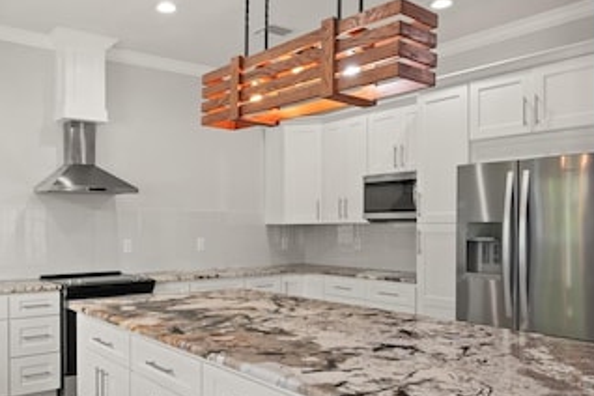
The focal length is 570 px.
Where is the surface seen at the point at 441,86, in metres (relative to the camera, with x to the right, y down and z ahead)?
(1.00, -0.78, 4.31)

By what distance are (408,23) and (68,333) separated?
10.2 ft

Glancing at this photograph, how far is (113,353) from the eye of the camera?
2.39m

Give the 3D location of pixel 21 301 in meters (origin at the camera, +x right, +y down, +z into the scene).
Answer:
(-1.85, 0.70, 3.57)

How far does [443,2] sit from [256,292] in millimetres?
2261

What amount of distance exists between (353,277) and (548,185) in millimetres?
1900

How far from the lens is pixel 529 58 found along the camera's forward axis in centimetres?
377

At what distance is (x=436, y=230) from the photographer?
14.0 ft

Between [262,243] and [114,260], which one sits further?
[262,243]

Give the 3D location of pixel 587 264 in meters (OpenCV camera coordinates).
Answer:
(1.51, 0.36, 3.24)

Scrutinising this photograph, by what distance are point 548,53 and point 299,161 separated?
249 cm

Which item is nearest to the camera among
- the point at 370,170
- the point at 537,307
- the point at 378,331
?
the point at 378,331

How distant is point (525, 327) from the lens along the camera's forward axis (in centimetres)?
346

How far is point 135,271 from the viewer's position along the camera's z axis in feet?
15.4

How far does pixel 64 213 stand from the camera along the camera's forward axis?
4298 mm

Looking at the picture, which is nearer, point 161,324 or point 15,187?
point 161,324

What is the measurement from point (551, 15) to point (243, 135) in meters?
2.70

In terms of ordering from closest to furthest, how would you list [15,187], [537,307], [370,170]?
[537,307] → [15,187] → [370,170]

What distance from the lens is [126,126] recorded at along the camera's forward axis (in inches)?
186

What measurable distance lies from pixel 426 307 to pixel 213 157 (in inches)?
92.3

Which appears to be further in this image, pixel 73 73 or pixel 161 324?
pixel 73 73

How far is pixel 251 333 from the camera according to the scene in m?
2.00

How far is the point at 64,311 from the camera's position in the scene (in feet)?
12.3
